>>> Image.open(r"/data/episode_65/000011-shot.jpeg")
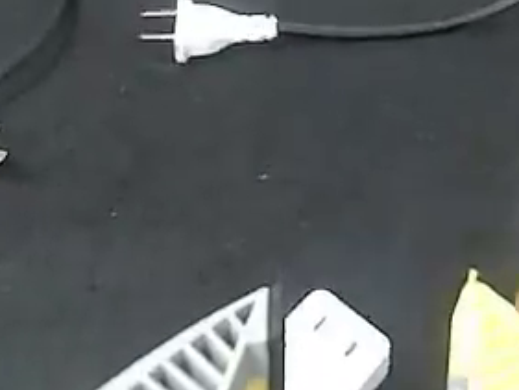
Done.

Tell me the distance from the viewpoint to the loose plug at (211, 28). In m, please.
0.307

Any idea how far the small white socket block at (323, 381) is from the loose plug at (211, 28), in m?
0.148

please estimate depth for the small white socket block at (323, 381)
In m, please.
0.212

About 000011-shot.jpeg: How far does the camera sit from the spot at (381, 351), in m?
0.215

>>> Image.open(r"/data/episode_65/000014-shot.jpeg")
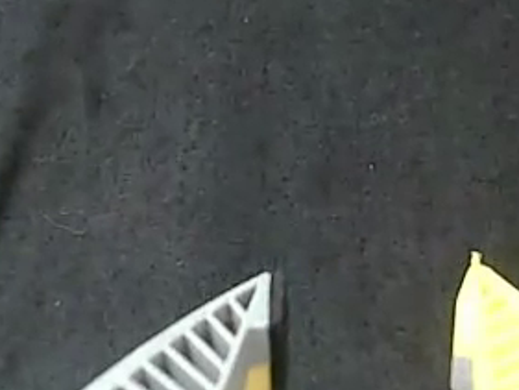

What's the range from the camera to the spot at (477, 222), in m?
0.150

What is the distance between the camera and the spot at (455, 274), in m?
0.149

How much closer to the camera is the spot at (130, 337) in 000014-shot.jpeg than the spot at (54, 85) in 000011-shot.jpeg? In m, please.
0.132

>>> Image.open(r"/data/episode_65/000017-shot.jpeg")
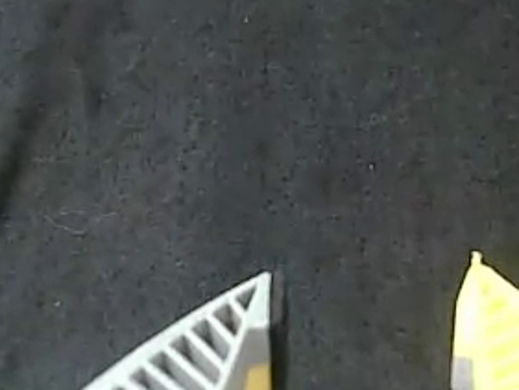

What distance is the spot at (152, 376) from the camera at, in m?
0.108

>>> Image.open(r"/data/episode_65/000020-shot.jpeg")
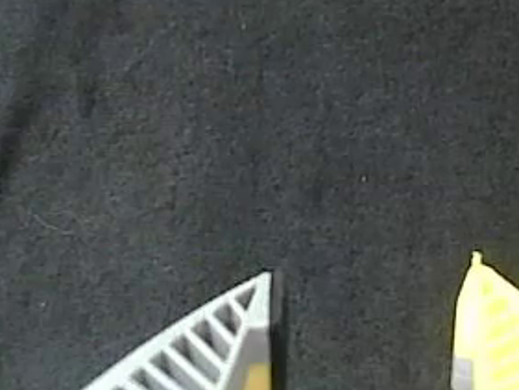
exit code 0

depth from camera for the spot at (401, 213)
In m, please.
0.155

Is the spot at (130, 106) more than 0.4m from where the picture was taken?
Nope

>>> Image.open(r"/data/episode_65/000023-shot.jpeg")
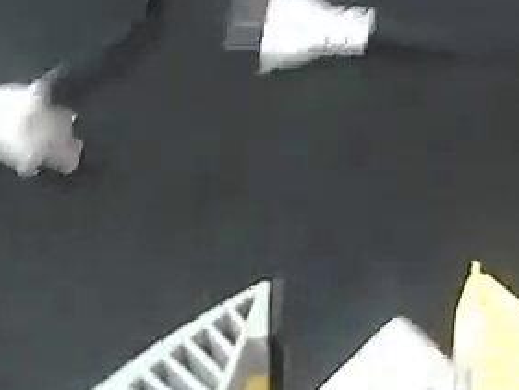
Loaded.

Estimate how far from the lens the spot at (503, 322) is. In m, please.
0.122

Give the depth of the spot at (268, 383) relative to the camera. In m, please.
0.125

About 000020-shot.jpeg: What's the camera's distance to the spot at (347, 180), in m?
0.160

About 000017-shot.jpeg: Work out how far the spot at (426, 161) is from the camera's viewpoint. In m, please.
0.156

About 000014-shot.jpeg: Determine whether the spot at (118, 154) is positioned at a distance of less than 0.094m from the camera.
Nope

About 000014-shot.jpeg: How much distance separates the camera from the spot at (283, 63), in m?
0.171

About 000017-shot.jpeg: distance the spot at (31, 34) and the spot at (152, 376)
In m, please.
0.110

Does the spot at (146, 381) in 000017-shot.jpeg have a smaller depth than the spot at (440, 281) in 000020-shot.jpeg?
Yep

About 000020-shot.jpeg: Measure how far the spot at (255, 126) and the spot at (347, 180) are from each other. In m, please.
0.023

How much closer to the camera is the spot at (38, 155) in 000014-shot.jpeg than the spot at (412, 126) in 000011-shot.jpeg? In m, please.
0.105

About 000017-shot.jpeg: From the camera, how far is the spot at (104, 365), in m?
0.166

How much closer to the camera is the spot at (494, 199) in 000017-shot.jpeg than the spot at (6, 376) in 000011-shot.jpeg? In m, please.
0.085

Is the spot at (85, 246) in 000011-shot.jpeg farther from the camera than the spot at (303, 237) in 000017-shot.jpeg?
Yep

